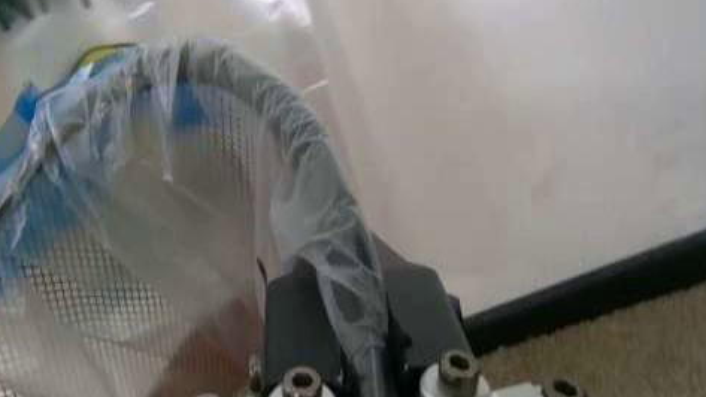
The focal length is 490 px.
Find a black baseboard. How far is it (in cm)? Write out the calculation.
Pixel: (678, 264)
Endpoints: (603, 268), (619, 308)
Apparent size = √((619 − 603)² + (308 − 268)²) = 43 px
Actual size ≈ 4.6 cm
Depth = focal length × actual size ÷ apparent size = 490 × 4.6 ÷ 43 = 52.4 cm
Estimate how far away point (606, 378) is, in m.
0.489
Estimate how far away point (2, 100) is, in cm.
36.5
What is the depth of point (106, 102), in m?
0.168
